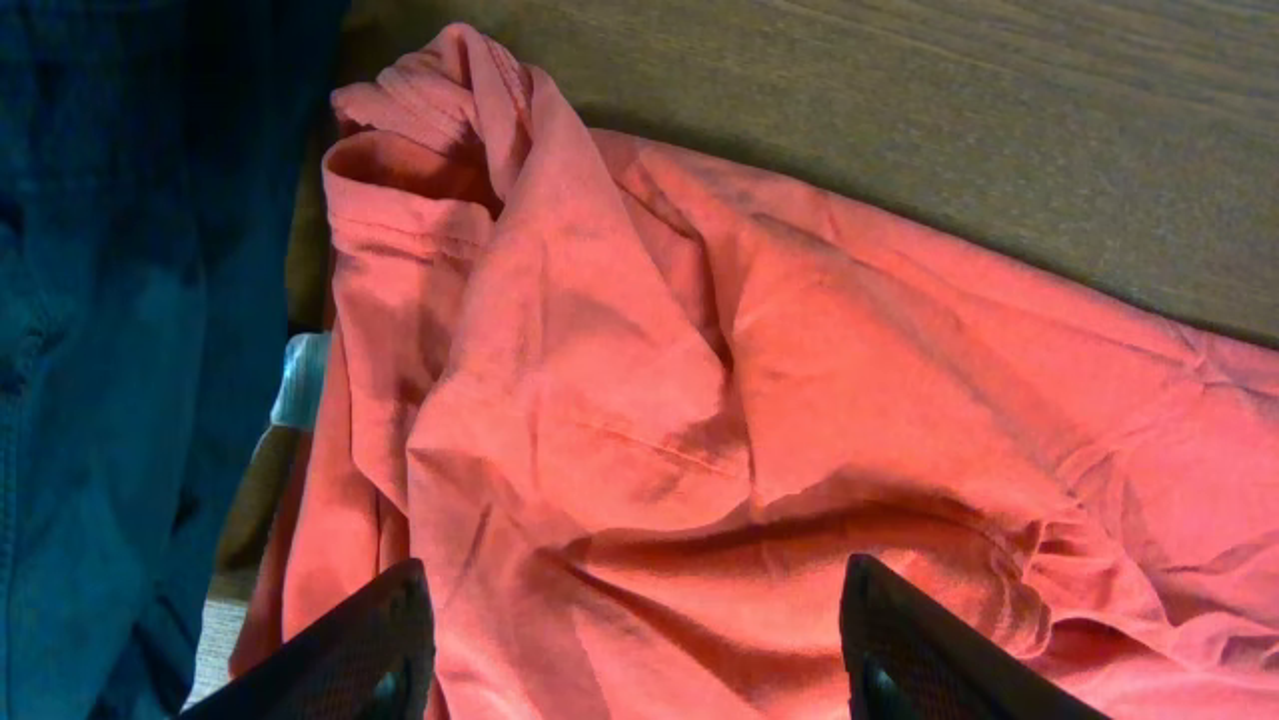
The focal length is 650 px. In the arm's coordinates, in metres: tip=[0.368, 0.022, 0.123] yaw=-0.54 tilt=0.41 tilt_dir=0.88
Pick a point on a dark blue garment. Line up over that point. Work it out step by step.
Dark blue garment: pixel (120, 301)
Where the gripper would land: (613, 447)
Offset right in the image ~ -0.121 m
Offset up in the image ~ 0.044 m
Image right, in the arm's axes = (cos(yaw), sin(yaw)) = (cos(-0.54), sin(-0.54)) = (0.858, -0.514)
Image up, in the arm's axes = (-sin(yaw), cos(yaw)) = (0.514, 0.858)
Move = offset right * image right + offset up * image up = -0.121 * (0.858, -0.514) + 0.044 * (0.514, 0.858) = (-0.081, 0.100) m
Goal = tip + move = (0.368, 0.022) + (-0.081, 0.100) = (0.287, 0.122) m
Length of the move = sqrt((-0.081)**2 + 0.100**2) = 0.129 m
Lined up before the move (within 0.02 m)? 0.129 >= 0.02, so no
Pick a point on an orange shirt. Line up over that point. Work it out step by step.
Orange shirt: pixel (660, 403)
Where the gripper would land: (613, 447)
Offset right in the image ~ 0.015 m
Offset up in the image ~ 0.015 m
Image right, in the arm's axes = (cos(yaw), sin(yaw)) = (cos(-0.54), sin(-0.54)) = (0.858, -0.514)
Image up, in the arm's axes = (-sin(yaw), cos(yaw)) = (0.514, 0.858)
Move = offset right * image right + offset up * image up = 0.015 * (0.858, -0.514) + 0.015 * (0.514, 0.858) = (0.021, 0.005) m
Goal = tip + move = (0.368, 0.022) + (0.021, 0.005) = (0.389, 0.027) m
Length of the move = sqrt(0.021**2 + 0.005**2) = 0.022 m
Lined up before the move (within 0.02 m)? 0.022 >= 0.02, so no
